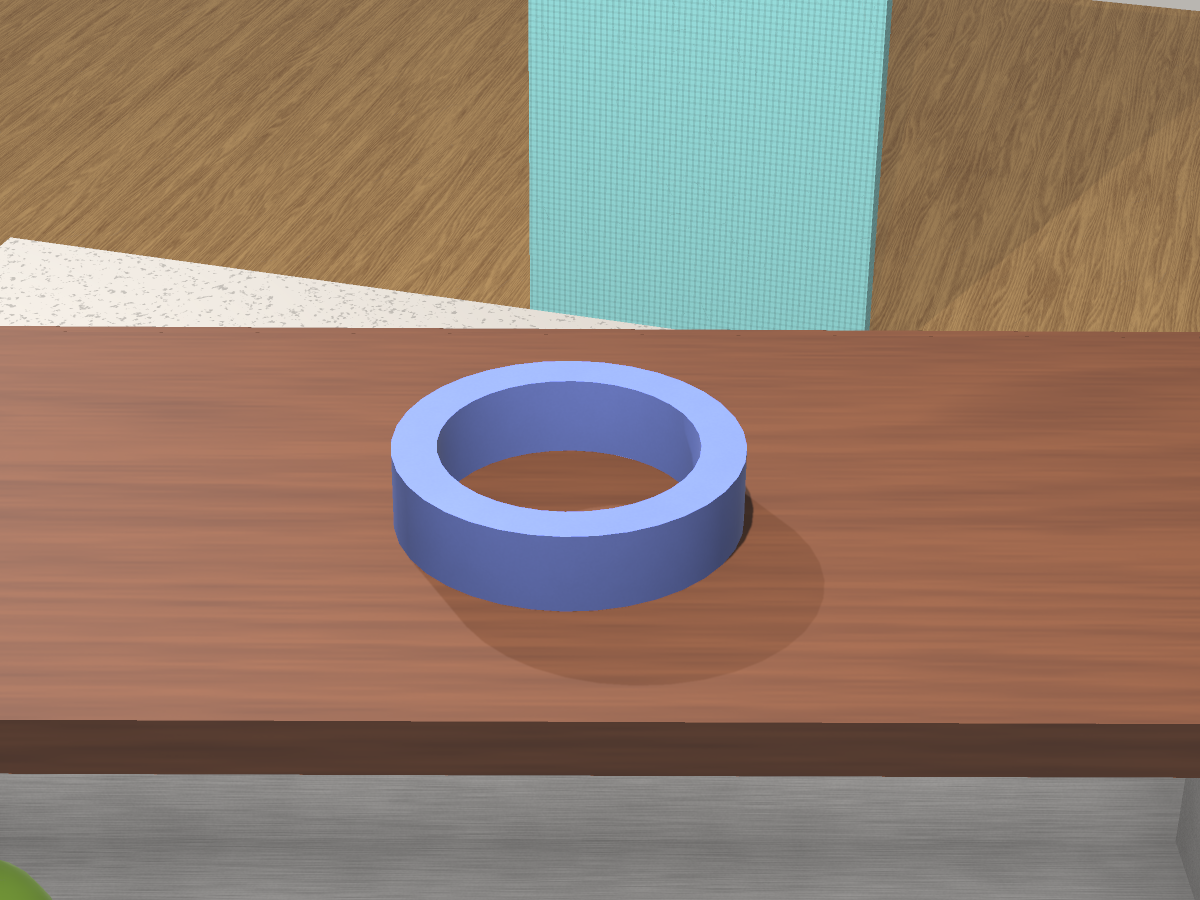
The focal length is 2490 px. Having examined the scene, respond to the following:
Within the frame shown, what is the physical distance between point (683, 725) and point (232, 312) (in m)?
1.083

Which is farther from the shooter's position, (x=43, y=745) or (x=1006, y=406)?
(x=1006, y=406)

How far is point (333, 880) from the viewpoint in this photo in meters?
0.762

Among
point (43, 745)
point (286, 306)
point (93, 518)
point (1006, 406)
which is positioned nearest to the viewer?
point (43, 745)

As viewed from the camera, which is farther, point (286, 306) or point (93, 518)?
point (286, 306)

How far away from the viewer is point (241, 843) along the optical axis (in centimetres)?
77.7

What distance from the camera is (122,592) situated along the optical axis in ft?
2.260

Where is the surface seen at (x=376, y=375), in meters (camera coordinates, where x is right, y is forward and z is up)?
(-0.072, 0.801, 0.024)

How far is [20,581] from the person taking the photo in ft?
2.275

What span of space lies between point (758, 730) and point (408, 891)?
166mm

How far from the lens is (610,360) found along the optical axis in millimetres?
812

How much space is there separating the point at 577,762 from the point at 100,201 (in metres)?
3.335

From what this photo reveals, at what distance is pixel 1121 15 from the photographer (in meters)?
4.630

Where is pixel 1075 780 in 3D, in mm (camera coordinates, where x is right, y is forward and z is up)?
(147, 770, -102)

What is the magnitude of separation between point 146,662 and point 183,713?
0.026 meters

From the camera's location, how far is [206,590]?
27.17 inches

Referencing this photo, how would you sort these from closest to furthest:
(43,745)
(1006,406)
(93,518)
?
(43,745), (93,518), (1006,406)

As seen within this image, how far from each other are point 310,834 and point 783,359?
0.215 metres

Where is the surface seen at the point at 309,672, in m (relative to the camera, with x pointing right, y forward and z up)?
(-0.077, 0.656, -0.059)

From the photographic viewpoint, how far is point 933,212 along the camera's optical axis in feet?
12.627

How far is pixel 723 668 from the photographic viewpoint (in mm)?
660

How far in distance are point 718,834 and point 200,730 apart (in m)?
0.204

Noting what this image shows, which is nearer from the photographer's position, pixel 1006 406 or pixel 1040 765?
pixel 1040 765
